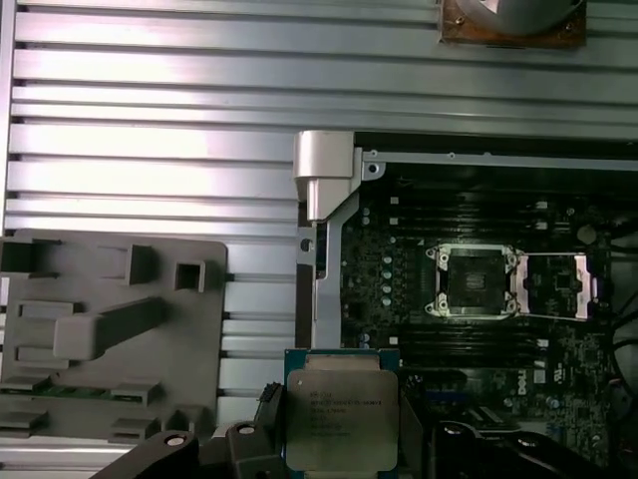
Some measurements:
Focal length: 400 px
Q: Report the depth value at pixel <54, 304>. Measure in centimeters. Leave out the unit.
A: 38.9
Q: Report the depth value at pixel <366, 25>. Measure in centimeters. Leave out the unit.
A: 42.4
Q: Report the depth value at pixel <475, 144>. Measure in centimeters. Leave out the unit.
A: 25.0
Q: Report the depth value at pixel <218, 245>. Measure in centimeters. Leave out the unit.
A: 40.8
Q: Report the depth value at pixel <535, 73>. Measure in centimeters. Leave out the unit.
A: 42.7
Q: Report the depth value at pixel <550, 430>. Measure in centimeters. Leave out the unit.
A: 39.4
